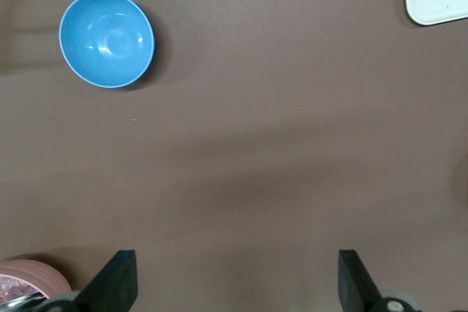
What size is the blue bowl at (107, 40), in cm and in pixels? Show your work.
Actual span ≈ 13.4 cm
Edges: (74, 71), (138, 7)
Span in the image = √((138 − 74)² + (71 − 7)²) = 91 px
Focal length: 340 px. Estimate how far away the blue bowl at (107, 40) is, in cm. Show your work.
Depth = focal length × actual span ÷ span in the image = 340 × 13.4 ÷ 91 = 50.1 cm
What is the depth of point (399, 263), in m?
0.62
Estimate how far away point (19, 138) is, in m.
0.57
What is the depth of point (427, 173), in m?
0.59
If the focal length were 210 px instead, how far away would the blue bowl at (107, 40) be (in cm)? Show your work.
Depth = focal length × actual span ÷ span in the image = 210 × 13.4 ÷ 91 = 30.9 cm
